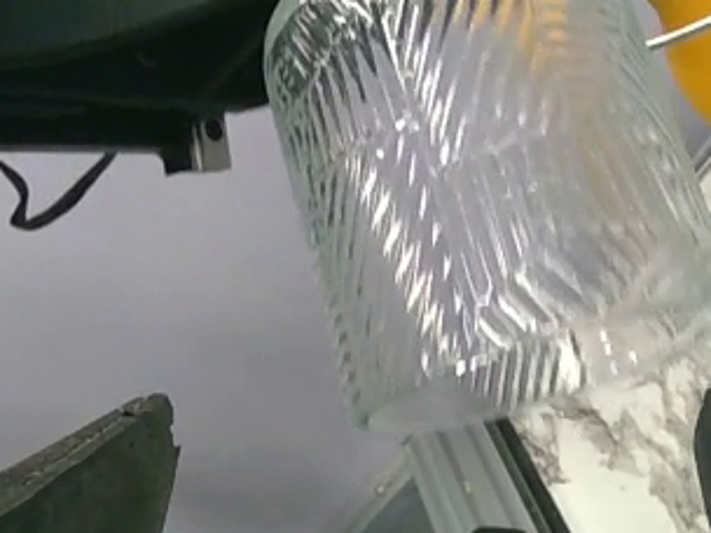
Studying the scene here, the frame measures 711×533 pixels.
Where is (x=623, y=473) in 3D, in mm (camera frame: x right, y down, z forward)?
(195, 151, 645)

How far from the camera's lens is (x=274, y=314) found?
2.522 ft

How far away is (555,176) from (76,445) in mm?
73

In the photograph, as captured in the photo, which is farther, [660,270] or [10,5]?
[10,5]

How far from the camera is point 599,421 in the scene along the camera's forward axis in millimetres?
688

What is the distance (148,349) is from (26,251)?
0.124m

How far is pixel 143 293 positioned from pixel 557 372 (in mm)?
638

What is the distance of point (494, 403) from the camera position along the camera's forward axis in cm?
12.8

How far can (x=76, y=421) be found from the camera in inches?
30.73

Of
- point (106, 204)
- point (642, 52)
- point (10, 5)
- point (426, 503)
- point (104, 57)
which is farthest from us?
point (426, 503)

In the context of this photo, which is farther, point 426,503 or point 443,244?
point 426,503

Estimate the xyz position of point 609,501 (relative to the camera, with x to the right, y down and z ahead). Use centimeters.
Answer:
(18.4, 17.1, 64.5)

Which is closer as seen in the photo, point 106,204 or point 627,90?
point 627,90

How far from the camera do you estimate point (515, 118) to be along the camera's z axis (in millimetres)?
129

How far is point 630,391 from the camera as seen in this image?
67.7 centimetres

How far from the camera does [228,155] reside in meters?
0.250

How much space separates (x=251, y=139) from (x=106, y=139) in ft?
1.502

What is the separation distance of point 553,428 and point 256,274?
0.268 m

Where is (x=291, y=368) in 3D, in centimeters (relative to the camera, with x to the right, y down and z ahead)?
(-5.3, 8.8, 79.9)

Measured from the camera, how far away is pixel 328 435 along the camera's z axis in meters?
0.848

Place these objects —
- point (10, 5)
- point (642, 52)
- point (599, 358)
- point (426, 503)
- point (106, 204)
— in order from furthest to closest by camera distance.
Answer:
point (426, 503)
point (106, 204)
point (10, 5)
point (642, 52)
point (599, 358)

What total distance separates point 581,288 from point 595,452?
0.591 metres

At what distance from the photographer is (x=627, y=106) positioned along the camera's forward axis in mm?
134
